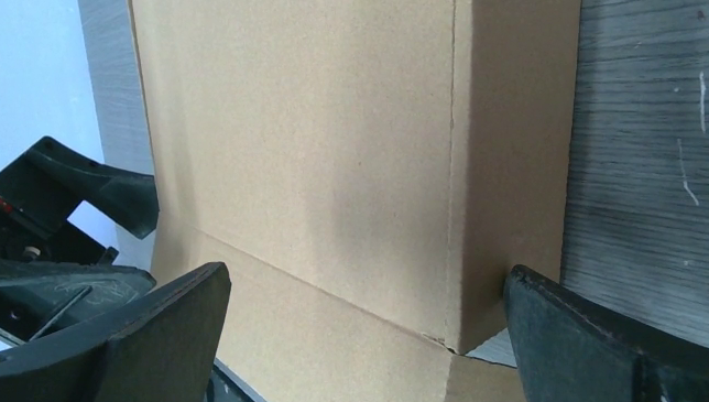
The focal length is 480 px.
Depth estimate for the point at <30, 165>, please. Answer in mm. Approx. 347 millimetres
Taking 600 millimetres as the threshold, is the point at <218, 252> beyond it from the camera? No
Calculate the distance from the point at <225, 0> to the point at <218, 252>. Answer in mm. Approx. 124 millimetres
